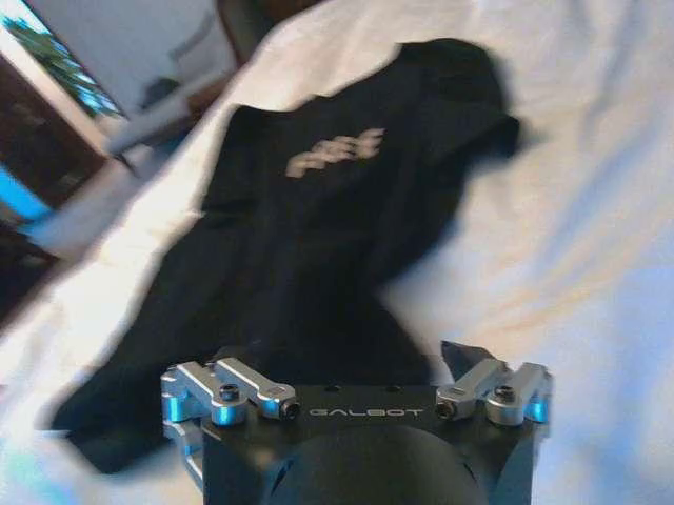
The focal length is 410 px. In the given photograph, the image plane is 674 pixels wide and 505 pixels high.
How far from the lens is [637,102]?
35.8 centimetres

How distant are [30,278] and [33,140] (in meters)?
1.967

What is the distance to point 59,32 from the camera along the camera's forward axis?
3651mm

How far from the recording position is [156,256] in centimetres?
62.6

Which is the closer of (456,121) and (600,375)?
(600,375)

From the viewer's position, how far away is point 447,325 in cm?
30.8

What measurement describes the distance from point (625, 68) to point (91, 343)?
703mm

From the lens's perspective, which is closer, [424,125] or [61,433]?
[61,433]

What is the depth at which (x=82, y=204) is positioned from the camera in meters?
4.015

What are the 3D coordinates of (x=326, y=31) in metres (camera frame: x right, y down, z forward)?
(-0.015, -0.605, 1.108)

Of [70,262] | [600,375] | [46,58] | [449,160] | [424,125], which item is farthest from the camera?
[46,58]

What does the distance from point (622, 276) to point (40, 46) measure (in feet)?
19.343

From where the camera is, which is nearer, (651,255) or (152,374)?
(651,255)

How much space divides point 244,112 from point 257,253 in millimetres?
331

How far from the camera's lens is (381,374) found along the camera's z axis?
10.60 inches

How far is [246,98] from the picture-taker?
1075 mm

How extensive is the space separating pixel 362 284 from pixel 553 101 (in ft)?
0.923

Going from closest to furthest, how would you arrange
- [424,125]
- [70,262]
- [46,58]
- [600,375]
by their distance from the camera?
[600,375] → [424,125] → [70,262] → [46,58]

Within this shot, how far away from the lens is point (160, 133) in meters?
3.421

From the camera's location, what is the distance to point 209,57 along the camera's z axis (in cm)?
350.7

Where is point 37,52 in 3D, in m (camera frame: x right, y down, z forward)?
(-3.276, -2.254, 4.537)

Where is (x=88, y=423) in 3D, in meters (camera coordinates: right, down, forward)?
(-0.225, 0.156, 0.377)

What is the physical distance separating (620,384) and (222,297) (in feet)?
1.186
